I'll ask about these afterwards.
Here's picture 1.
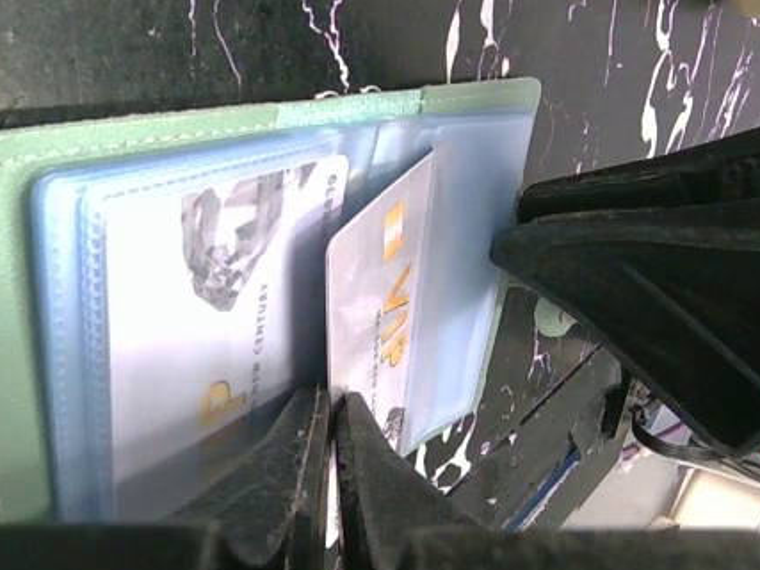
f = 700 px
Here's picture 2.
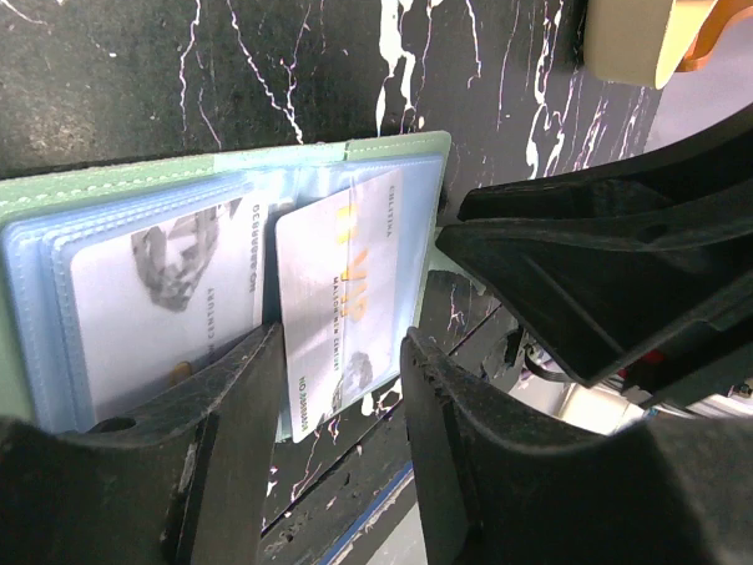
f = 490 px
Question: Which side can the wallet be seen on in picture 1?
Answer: Left

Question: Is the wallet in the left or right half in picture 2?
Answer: Left

